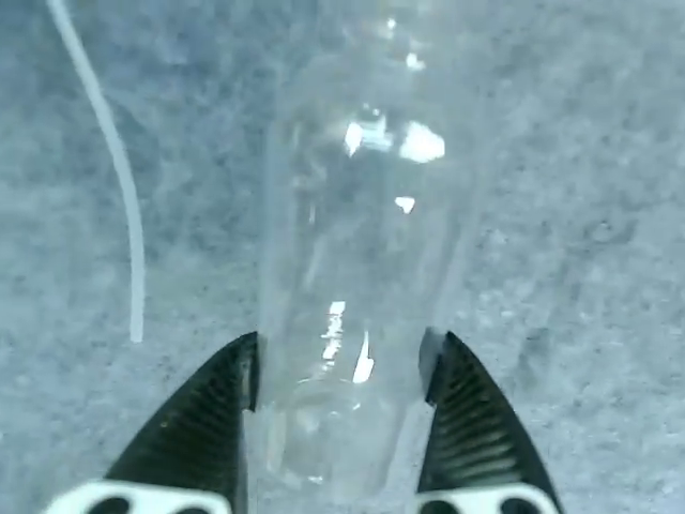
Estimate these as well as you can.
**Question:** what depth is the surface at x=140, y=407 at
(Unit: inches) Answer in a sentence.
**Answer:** The camera's distance to the surface at x=140, y=407 comes out to 6.3 inches.

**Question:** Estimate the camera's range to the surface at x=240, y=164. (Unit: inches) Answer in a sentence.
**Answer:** Along the camera's viewing axis, the surface at x=240, y=164 is 5.2 inches out.

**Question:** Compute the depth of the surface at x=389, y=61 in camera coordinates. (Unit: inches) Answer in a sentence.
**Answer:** The camera's distance to the surface at x=389, y=61 comes out to 4.9 inches.

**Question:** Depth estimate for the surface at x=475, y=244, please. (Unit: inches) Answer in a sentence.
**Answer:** The surface at x=475, y=244 appears at a camera distance of 5.7 inches.

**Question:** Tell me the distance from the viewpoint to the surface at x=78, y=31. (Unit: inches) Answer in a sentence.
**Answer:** From the lens, the surface at x=78, y=31 is about 4.7 inches away.

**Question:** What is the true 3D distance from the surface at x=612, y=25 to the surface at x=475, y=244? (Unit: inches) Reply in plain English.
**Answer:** Straight-line distance, the surface at x=612, y=25 to the surface at x=475, y=244: 2.7 inches.

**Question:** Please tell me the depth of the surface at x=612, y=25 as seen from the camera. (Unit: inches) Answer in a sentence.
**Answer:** The camera is separated from the surface at x=612, y=25 by 5.0 inches.

